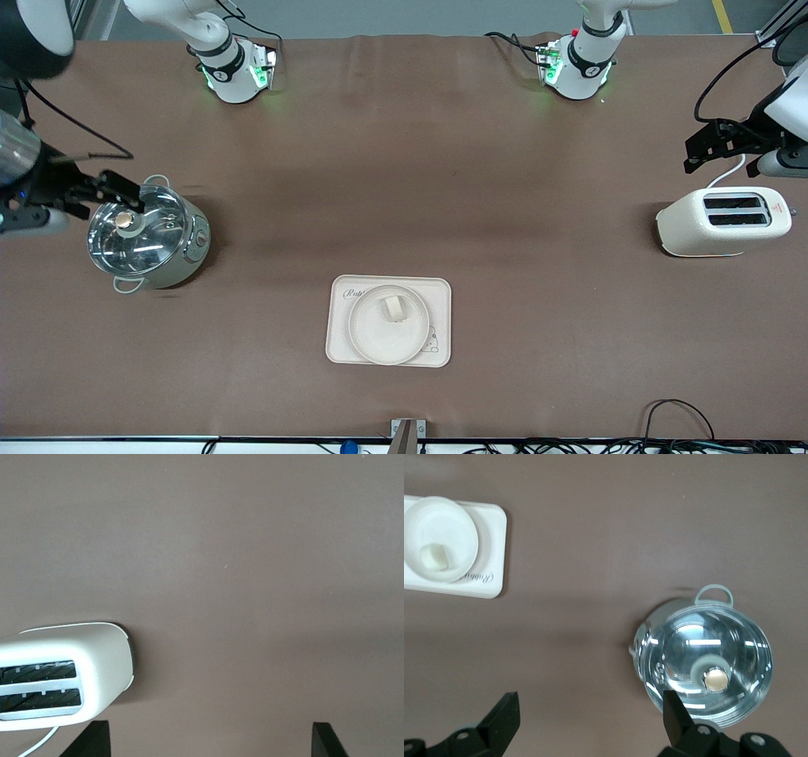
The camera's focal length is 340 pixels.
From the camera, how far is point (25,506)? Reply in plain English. 65.2cm.
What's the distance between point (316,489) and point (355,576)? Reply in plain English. Roughly 17.0cm in a straight line.
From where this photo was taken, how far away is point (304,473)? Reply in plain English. That's 59.6cm.
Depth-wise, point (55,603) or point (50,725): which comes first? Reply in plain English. The nearer one is point (50,725).
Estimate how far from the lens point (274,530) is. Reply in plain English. Close to 61.0cm.
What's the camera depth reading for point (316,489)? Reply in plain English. I'd say 59.6cm.
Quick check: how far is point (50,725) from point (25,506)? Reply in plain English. I get 39.2cm.
